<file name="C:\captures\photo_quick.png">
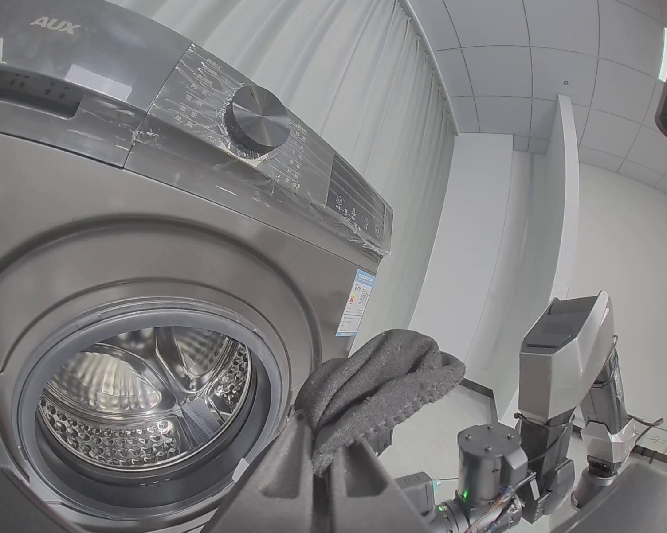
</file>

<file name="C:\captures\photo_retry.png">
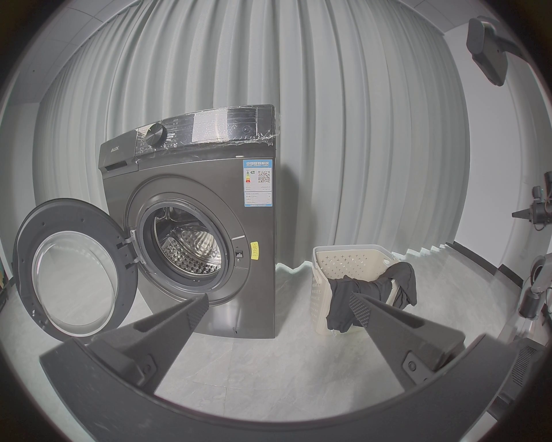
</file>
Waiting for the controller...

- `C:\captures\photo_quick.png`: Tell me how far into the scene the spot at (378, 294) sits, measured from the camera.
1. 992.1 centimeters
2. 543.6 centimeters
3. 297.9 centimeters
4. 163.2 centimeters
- 4
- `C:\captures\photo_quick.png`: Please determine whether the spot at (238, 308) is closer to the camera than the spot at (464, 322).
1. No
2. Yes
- 2
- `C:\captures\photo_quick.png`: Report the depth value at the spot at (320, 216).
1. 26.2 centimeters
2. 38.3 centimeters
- 1
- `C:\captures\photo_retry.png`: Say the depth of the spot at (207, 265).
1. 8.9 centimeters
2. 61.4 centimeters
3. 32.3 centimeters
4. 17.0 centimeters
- 2
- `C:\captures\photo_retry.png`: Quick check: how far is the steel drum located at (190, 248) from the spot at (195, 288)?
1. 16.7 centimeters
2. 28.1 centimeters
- 2
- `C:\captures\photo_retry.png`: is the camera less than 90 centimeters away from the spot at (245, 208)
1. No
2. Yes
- 2
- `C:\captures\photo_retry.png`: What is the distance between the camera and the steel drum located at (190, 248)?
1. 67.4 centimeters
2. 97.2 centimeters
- 1
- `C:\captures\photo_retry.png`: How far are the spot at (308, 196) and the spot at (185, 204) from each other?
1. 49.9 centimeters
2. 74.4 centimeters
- 2
